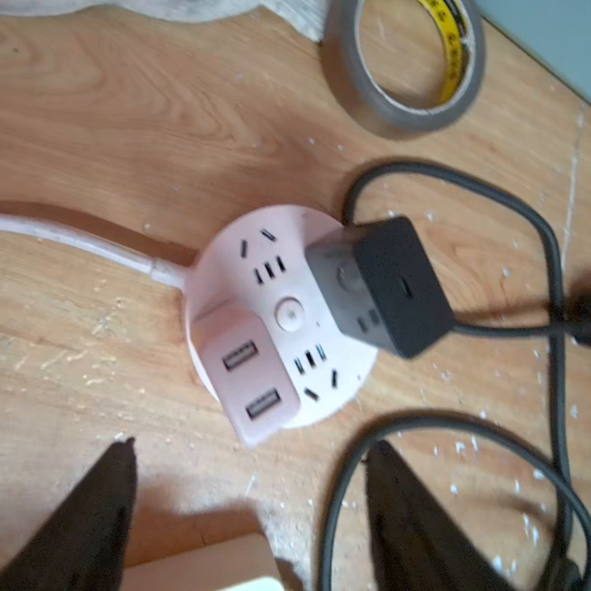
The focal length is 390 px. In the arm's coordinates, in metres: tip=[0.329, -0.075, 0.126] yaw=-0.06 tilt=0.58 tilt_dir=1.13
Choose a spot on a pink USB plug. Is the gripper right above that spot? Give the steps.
Pink USB plug: pixel (247, 378)
Going straight down, the gripper lands at: (215, 404)
Gap right in the picture ≈ 0.011 m
Gap up in the picture ≈ 0.008 m
Picture right, in the arm's axes = (cos(yaw), sin(yaw)) = (cos(-0.06), sin(-0.06)) = (0.998, -0.060)
Picture up, in the arm's axes = (-sin(yaw), cos(yaw)) = (0.060, 0.998)
Move = gap right × picture right + gap up × picture up = 0.011 × (0.998, -0.060) + 0.008 × (0.060, 0.998) = (0.011, 0.007) m
Goal = tip + move = (0.329, -0.075) + (0.011, 0.007) = (0.340, -0.068) m
Length of the move = √(0.011² + 0.007²) = 0.013 m
Lined up (within 0.02 m)? 0.013 < 0.02, so yes
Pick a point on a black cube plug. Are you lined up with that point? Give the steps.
Black cube plug: pixel (379, 289)
Going straight down, the gripper lands at: (215, 404)
Gap right in the picture ≈ 0.060 m
Gap up in the picture ≈ 0.037 m
Picture right, in the arm's axes = (cos(yaw), sin(yaw)) = (cos(-0.06), sin(-0.06)) = (0.998, -0.060)
Picture up, in the arm's axes = (-sin(yaw), cos(yaw)) = (0.060, 0.998)
Move = gap right × picture right + gap up × picture up = 0.060 × (0.998, -0.060) + 0.037 × (0.060, 0.998) = (0.062, 0.033) m
Goal = tip + move = (0.329, -0.075) + (0.062, 0.033) = (0.391, -0.042) m
Length of the move = √(0.062² + 0.033²) = 0.070 m
Lined up (within 0.02 m)? 0.070 ≥ 0.02, so no
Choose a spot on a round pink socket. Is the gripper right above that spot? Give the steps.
Round pink socket: pixel (282, 317)
Going straight down, the gripper lands at: (215, 404)
Gap right in the picture ≈ 0.040 m
Gap up in the picture ≈ 0.022 m
Picture right, in the arm's axes = (cos(yaw), sin(yaw)) = (cos(-0.06), sin(-0.06)) = (0.998, -0.060)
Picture up, in the arm's axes = (-sin(yaw), cos(yaw)) = (0.060, 0.998)
Move = gap right × picture right + gap up × picture up = 0.040 × (0.998, -0.060) + 0.022 × (0.060, 0.998) = (0.041, 0.020) m
Goal = tip + move = (0.329, -0.075) + (0.041, 0.020) = (0.370, -0.055) m
Length of the move = √(0.041² + 0.020²) = 0.046 m
Lined up (within 0.02 m)? 0.046 ≥ 0.02, so no
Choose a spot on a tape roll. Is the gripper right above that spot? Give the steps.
Tape roll: pixel (402, 38)
Going straight down, the gripper lands at: (215, 404)
Gap right in the picture ≈ 0.127 m
Gap up in the picture ≈ 0.175 m
Picture right, in the arm's axes = (cos(yaw), sin(yaw)) = (cos(-0.06), sin(-0.06)) = (0.998, -0.060)
Picture up, in the arm's axes = (-sin(yaw), cos(yaw)) = (0.060, 0.998)
Move = gap right × picture right + gap up × picture up = 0.127 × (0.998, -0.060) + 0.175 × (0.060, 0.998) = (0.137, 0.167) m
Goal = tip + move = (0.329, -0.075) + (0.137, 0.167) = (0.466, 0.092) m
Length of the move = √(0.137² + 0.167²) = 0.216 m
Lined up (within 0.02 m)? 0.216 ≥ 0.02, so no
